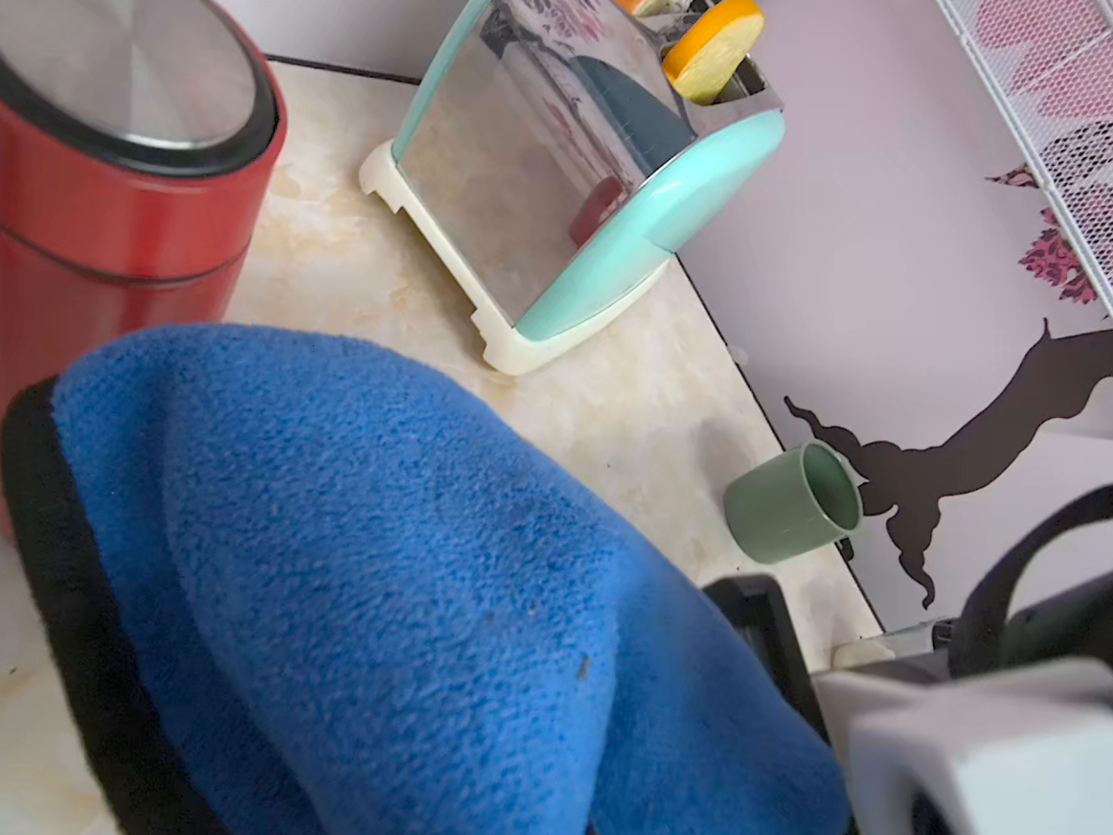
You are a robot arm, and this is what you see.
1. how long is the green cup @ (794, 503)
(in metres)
Roughly 0.11 m at its longest.
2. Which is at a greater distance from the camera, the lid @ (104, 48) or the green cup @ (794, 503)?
The green cup is more distant.
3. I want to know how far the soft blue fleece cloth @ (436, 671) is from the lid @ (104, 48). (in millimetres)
Roughly 130 mm.
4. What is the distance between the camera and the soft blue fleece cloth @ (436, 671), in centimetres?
Depth: 7 cm.
